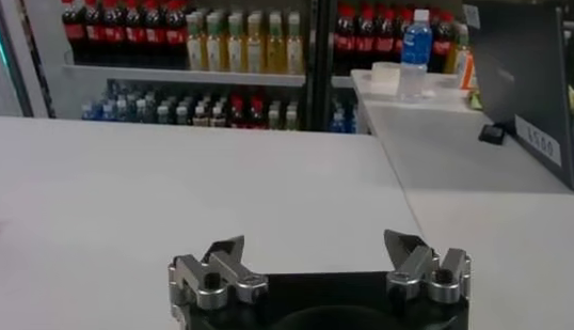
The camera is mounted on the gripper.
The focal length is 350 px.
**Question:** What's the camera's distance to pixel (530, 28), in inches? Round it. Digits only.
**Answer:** 18

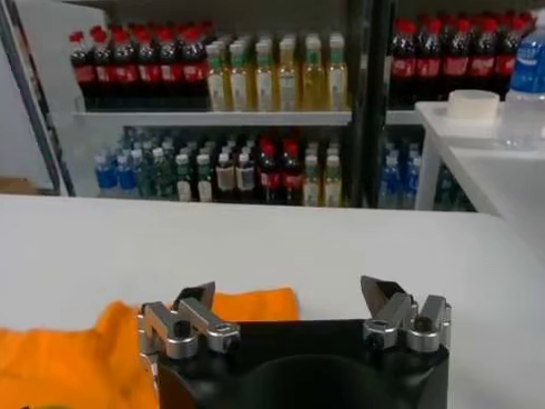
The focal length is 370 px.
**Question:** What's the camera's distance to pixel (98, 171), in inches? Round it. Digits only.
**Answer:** 50

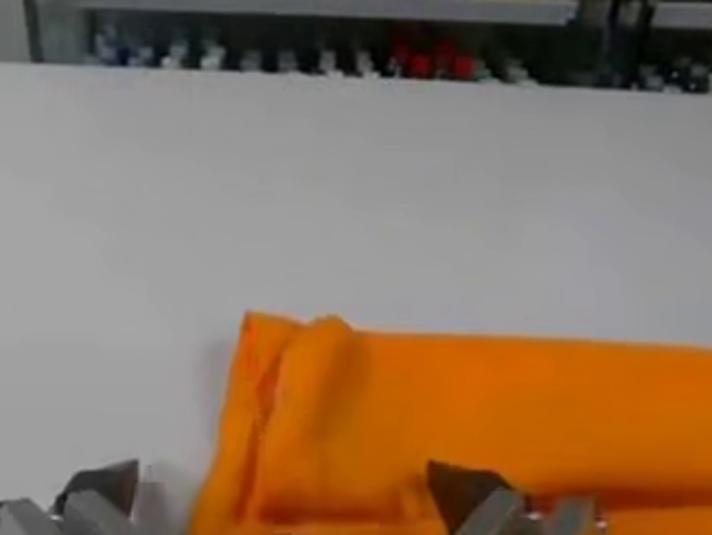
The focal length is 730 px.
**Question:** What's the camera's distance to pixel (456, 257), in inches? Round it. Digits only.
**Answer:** 15

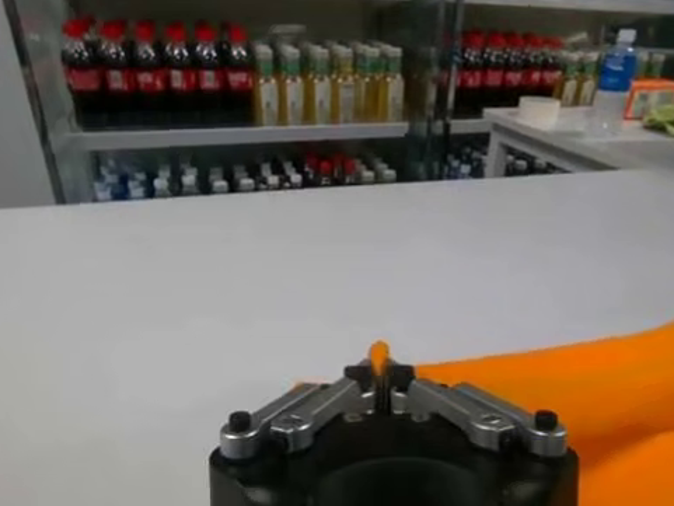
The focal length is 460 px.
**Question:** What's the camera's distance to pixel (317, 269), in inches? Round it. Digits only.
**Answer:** 16

